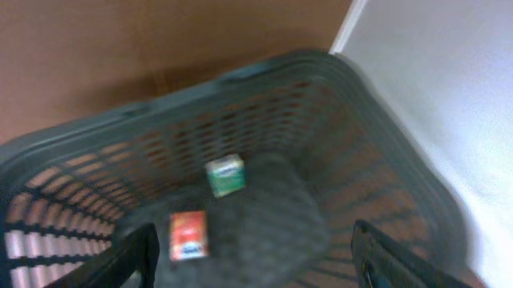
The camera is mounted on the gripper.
Q1. How much do the fingers need to go left or right to get in line with the red packet, in centimetres? Just the number. Use signs: + is left.
A1. +11.4

Q2. find the forward offset of the red packet from the fingertips along the tool axis
Answer in centimetres. Just the number.
A2. 24.4

Q3. In the picture from the camera on the wrist, what's the up/down difference between the red packet and the gripper's direction line, in centimetres? Just the number. Use signs: + is down.
A3. +25.1

